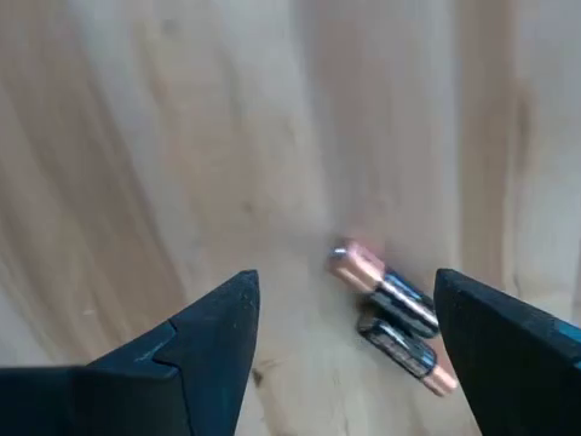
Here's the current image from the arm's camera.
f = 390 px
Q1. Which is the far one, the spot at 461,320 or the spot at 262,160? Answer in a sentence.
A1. I think the spot at 262,160.

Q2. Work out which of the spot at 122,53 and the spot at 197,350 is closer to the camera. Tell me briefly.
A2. the spot at 197,350

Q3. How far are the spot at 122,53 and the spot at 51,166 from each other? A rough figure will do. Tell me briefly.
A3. Around 44 mm, point to point.

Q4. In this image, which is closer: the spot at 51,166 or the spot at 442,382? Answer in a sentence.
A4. The spot at 51,166 is nearer.

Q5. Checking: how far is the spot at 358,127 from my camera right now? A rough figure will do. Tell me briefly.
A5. About 123 mm from the camera.

